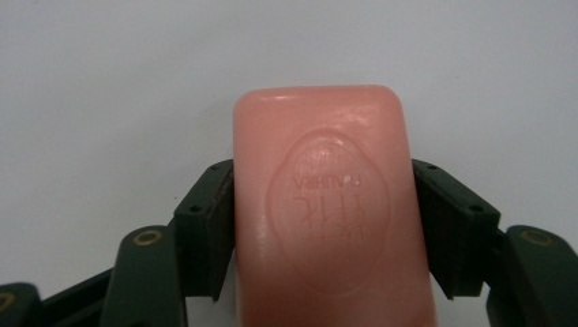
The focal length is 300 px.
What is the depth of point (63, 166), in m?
0.11
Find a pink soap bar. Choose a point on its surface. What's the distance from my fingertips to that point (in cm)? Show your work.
Where the fingertips would meet: at (314, 183), depth ≈ 11.4 cm
Pink soap bar: at (331, 260), depth ≈ 7.1 cm
Forward = object depth - fingertip depth = 7.1 - 11.4 = -4.3 cm
Right of the fingertips ≈ 0.1 cm
Down from the fingertips ≈ 1.6 cm
Straight-line distance = √(forward² + right² + down²) = √((-4.3)² + 0.1² + 1.6²) = 4.6 cm
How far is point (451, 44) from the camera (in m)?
0.13
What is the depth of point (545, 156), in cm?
11.4
